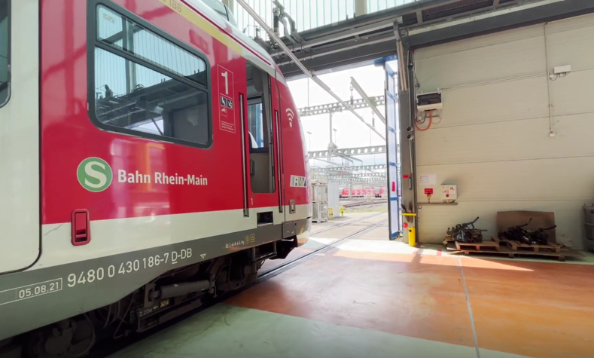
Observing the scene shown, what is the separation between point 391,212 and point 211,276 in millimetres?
6313

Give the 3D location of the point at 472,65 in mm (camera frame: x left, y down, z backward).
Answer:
(-4288, -2779, -7215)

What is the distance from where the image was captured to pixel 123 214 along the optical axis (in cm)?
179

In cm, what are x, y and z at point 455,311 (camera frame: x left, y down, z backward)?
(-175, 146, -324)

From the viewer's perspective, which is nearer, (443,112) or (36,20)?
(36,20)

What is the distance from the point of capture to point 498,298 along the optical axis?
363 cm

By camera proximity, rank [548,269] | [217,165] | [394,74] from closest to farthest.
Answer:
[217,165], [548,269], [394,74]

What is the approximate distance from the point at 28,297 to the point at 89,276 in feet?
0.89

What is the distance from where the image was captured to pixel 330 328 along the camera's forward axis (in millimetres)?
2869

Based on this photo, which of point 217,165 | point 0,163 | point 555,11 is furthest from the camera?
point 555,11

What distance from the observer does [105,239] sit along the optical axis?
1701 mm

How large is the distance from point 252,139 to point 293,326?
2.23 metres

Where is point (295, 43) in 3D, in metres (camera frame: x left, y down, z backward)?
(0.04, -3.50, -7.62)

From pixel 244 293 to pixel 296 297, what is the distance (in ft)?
2.33

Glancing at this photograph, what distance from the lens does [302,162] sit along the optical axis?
421 cm

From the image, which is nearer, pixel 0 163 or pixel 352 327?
pixel 0 163

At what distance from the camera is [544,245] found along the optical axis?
5.79 metres

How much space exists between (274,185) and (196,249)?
1.37 m

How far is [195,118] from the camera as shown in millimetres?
2453

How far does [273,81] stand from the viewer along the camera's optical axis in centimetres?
376

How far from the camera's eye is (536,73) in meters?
6.68

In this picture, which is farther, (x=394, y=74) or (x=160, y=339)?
(x=394, y=74)

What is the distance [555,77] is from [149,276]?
858cm
